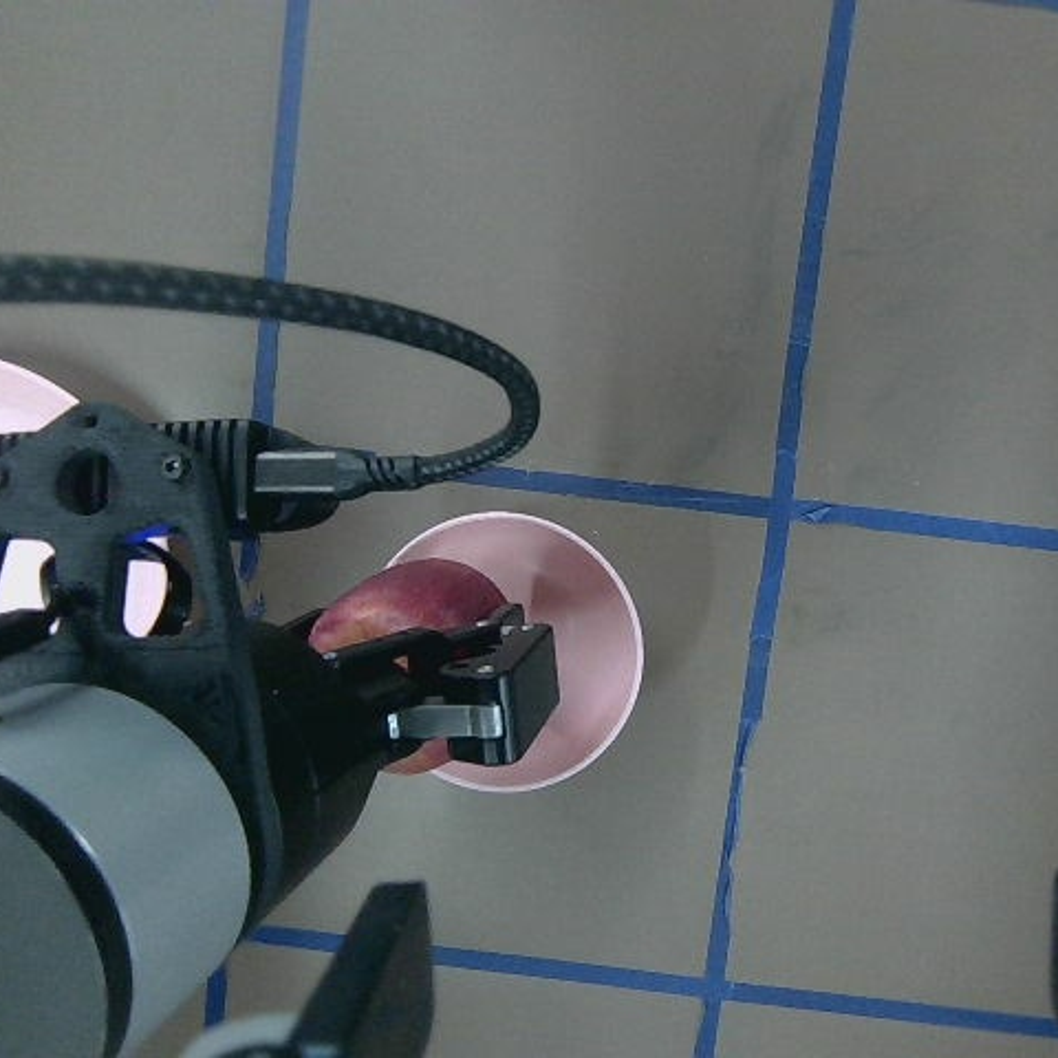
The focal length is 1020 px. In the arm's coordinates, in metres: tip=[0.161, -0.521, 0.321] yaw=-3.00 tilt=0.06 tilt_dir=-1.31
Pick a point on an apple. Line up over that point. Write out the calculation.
Apple: pixel (426, 594)
Going straight down, the gripper lands at: (697, 629)
Offset right in the image ≈ -0.099 m
Offset up in the image ≈ 0.029 m
Image right, in the arm's axes = (cos(yaw), sin(yaw)) = (cos(-3.00), sin(-3.00)) = (-0.990, -0.141)
Image up, in the arm's axes = (-sin(yaw), cos(yaw)) = (0.141, -0.990)
Move = offset right × image right + offset up × image up = -0.099 × (-0.990, -0.141) + 0.029 × (0.141, -0.990) = (0.102, -0.015) m
Goal = tip + move = (0.161, -0.521) + (0.102, -0.015) = (0.263, -0.536) m
Distance to move = √(0.102² + (-0.015)²) = 0.103 m
Already lined up (within 0.02 m)? 0.103 ≥ 0.02, so no
